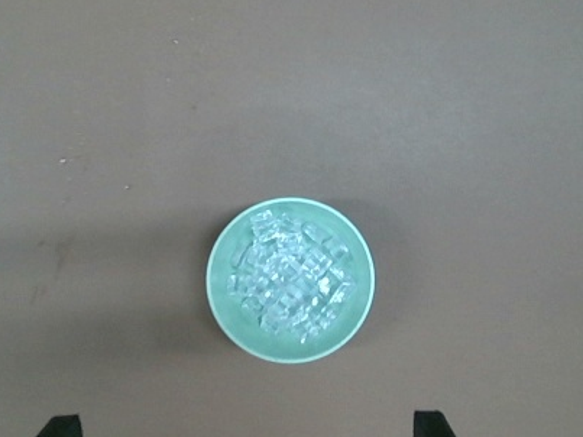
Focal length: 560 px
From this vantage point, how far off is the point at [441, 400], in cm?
51.3 centimetres
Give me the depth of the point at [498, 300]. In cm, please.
50.5 centimetres
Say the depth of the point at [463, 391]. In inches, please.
20.2 inches
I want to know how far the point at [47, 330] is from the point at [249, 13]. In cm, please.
33.5 centimetres
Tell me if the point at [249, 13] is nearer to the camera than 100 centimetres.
yes
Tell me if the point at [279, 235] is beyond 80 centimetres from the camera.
no
